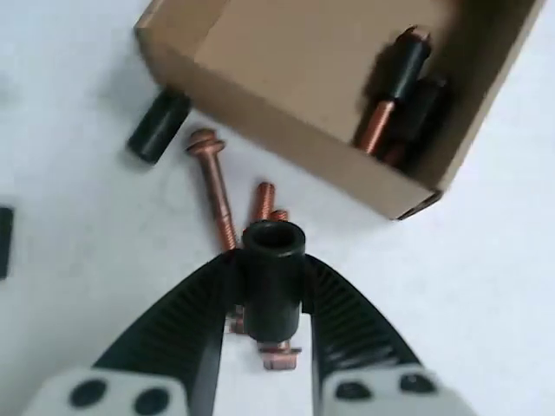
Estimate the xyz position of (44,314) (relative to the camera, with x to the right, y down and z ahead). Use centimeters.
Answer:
(-11.3, 5.5, 19.4)

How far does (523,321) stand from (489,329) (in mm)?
19

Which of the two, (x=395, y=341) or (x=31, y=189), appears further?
(x=31, y=189)

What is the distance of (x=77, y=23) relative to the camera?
0.738ft

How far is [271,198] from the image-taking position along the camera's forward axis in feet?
0.673

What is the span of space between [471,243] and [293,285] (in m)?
0.130

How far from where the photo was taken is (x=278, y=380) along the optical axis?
0.191 metres

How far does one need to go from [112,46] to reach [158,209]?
0.098m

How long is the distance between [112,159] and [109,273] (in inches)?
2.37

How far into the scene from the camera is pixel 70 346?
0.191 m

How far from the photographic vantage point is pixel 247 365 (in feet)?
0.631

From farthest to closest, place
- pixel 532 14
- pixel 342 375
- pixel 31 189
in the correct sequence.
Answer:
pixel 31 189
pixel 532 14
pixel 342 375

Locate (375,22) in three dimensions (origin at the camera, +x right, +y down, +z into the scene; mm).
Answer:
(59, -105, 231)

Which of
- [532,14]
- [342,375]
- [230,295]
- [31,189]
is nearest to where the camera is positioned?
[342,375]

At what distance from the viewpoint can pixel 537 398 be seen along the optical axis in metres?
0.193

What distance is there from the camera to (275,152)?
0.209 meters

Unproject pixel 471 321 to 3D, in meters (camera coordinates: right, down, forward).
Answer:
(0.100, 0.060, 0.200)

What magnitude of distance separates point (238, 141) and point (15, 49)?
0.136 meters

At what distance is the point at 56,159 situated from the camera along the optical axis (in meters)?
0.209

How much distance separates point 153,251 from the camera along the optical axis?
202 mm

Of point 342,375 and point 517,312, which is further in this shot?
point 517,312

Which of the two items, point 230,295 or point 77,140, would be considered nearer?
point 230,295

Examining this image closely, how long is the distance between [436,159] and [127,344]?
0.490 feet
